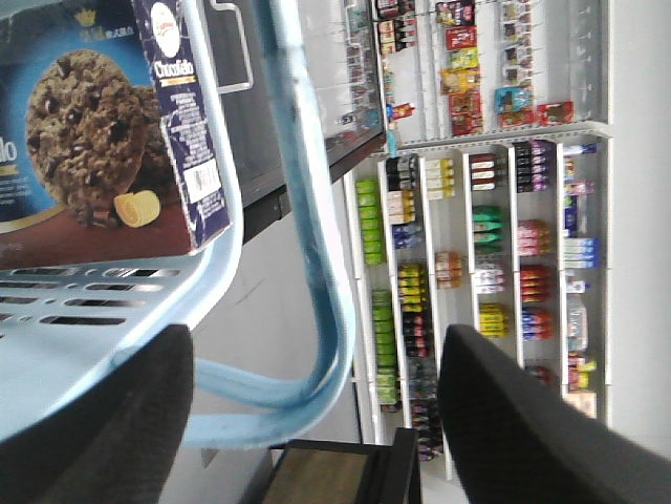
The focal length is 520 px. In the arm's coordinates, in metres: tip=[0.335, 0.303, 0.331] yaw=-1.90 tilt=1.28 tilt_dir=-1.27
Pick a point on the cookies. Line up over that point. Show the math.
Cookies: pixel (105, 135)
Where the gripper would land: left of the picture
Offset right in the picture ~ 0.064 m
Offset up in the picture ~ 0.099 m
Picture right, in the arm's axes = (cos(yaw), sin(yaw)) = (cos(-1.90), sin(-1.90)) = (-0.323, -0.946)
Picture up, in the arm's axes = (-sin(yaw), cos(yaw)) = (0.946, -0.323)
Move = offset right * picture right + offset up * picture up = 0.064 * (-0.323, -0.946) + 0.099 * (0.946, -0.323) = (0.073, -0.093) m
Target = tip + move = (0.335, 0.303) + (0.073, -0.093) = (0.408, 0.210) m
Length of the move = sqrt(0.073**2 + (-0.093)**2) = 0.118 m
Lined up to begin with (within 0.02 m)? 0.118 >= 0.02, so no
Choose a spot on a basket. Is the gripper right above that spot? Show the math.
Basket: pixel (85, 303)
Where the gripper would land: left of the picture
Offset right in the picture ~ 0.109 m
Offset up in the picture ~ 0.025 m
Picture right, in the arm's axes = (cos(yaw), sin(yaw)) = (cos(-1.90), sin(-1.90)) = (-0.323, -0.946)
Picture up, in the arm's axes = (-sin(yaw), cos(yaw)) = (0.946, -0.323)
Move = offset right * picture right + offset up * picture up = 0.109 * (-0.323, -0.946) + 0.025 * (0.946, -0.323) = (-0.012, -0.111) m
Target = tip + move = (0.335, 0.303) + (-0.012, -0.111) = (0.323, 0.192) m
Length of the move = sqrt((-0.012)**2 + (-0.111)**2) = 0.112 m
Lined up (within 0.02 m)? 0.112 >= 0.02, so no
